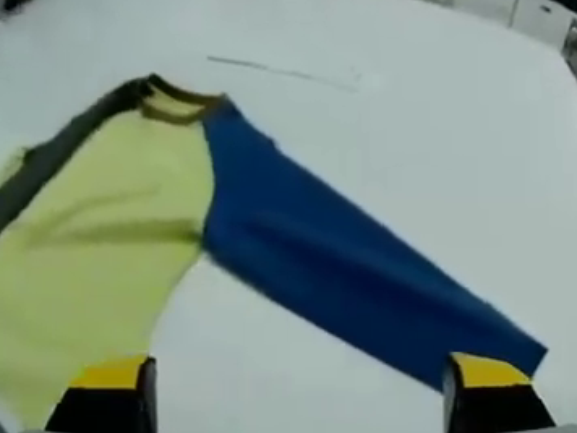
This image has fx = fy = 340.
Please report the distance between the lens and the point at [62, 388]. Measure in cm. 20.8cm
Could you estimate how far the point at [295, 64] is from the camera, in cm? 51.0cm
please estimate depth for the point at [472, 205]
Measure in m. 0.328m
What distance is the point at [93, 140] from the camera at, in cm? 39.2cm
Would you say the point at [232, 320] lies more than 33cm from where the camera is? No
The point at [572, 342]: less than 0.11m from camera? No
